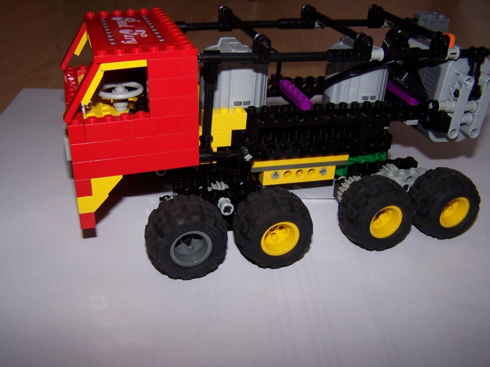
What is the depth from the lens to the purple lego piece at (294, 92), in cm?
32.6
